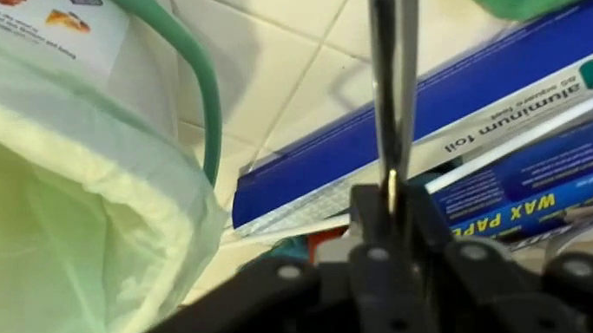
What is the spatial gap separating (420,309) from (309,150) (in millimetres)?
413

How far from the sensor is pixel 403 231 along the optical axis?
0.511 feet

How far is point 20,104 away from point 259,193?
0.291 meters

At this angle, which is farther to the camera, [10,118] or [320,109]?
[320,109]

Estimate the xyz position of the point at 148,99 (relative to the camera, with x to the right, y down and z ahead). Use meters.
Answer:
(-0.076, -0.035, 0.323)

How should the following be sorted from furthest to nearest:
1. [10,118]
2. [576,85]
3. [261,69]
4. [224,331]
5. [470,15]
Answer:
[261,69], [470,15], [576,85], [10,118], [224,331]

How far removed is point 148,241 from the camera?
0.285 metres

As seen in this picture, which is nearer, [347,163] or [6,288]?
[6,288]

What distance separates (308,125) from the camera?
0.522 m

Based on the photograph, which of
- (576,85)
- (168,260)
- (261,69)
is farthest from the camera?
(261,69)

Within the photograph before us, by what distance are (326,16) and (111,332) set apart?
0.257 metres

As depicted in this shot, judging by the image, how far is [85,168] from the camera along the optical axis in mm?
252

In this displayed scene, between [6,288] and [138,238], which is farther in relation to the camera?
[6,288]

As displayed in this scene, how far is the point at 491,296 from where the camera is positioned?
0.111 metres

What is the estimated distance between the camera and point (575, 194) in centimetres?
49.3

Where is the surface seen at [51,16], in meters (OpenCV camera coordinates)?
(-0.119, -0.073, 0.305)

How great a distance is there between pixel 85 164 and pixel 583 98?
0.330 m

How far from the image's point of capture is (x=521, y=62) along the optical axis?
425mm

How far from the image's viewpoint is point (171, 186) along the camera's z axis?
269mm

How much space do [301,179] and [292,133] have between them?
5.1cm

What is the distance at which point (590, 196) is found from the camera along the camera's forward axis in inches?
19.50

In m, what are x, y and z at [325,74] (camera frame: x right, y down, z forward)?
(0.022, -0.071, 0.486)

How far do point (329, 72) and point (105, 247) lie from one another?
0.228 m
